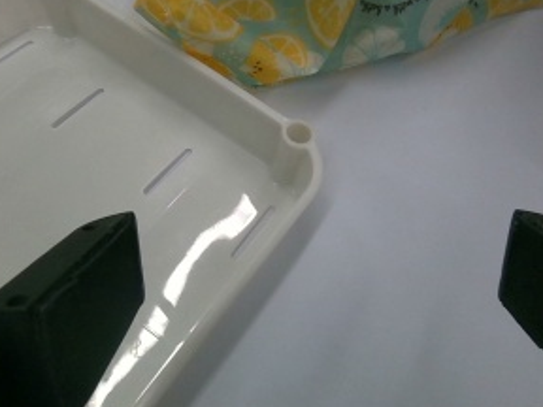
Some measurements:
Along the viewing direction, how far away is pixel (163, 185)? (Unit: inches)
The camera is 8.4 inches from pixel (163, 185).
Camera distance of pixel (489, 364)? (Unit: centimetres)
Somewhere near 19.8 centimetres.
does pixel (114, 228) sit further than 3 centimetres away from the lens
Yes
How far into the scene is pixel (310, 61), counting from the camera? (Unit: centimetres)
21.7 centimetres or so.
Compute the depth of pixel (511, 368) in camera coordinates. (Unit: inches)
I'd estimate 7.9 inches.
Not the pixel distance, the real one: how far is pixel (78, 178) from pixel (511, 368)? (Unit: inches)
About 9.4 inches apart.
